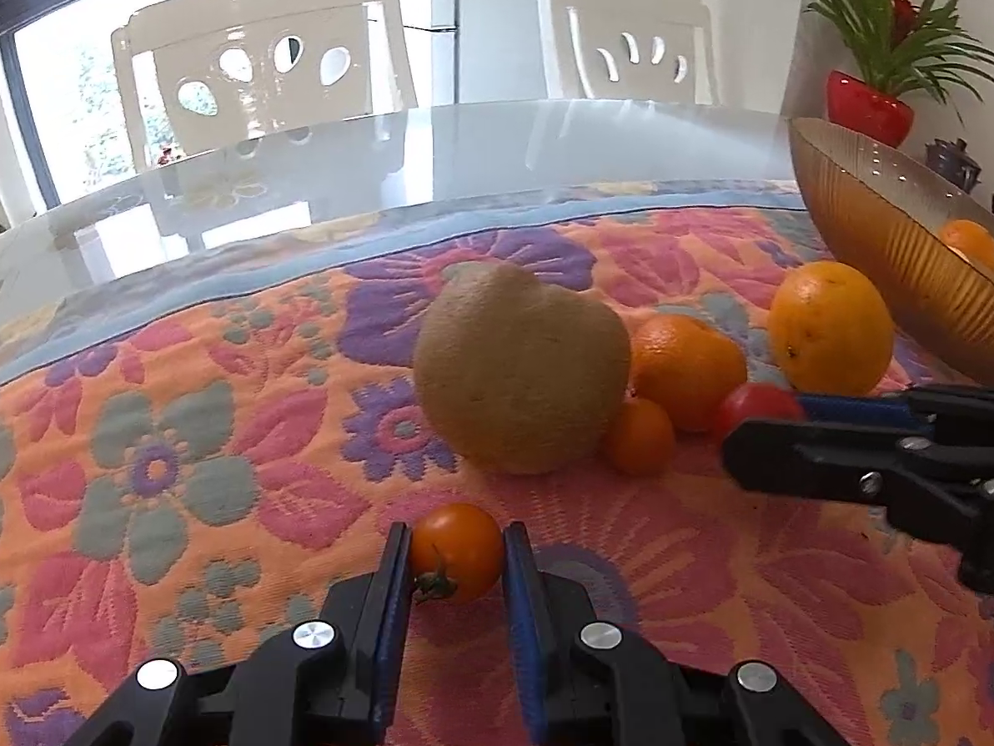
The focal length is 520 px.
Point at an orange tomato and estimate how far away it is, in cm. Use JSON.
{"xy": [456, 556], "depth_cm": 10.8}
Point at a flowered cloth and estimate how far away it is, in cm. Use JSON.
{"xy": [173, 488], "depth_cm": 14.4}
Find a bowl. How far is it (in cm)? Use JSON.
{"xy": [855, 190], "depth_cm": 16.7}
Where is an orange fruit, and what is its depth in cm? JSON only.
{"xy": [684, 364], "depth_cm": 14.5}
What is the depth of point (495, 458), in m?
0.135
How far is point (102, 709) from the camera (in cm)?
5.5
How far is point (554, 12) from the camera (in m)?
0.501
